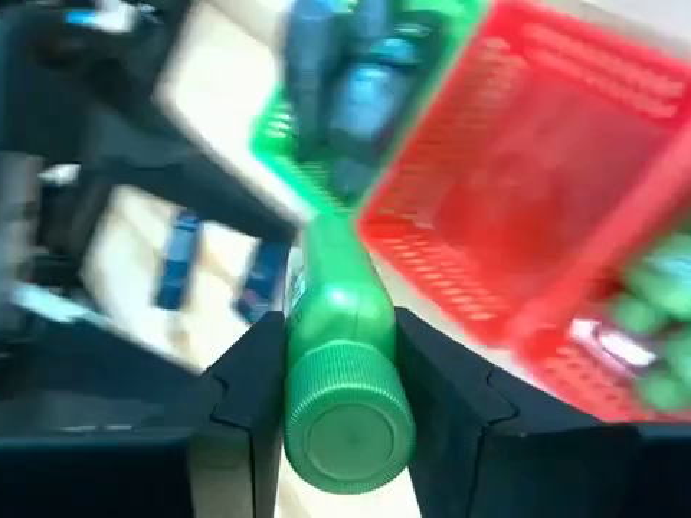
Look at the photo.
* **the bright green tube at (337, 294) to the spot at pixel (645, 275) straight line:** 21 cm
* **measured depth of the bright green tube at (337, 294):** 9 cm
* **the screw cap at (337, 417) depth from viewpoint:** 8 cm
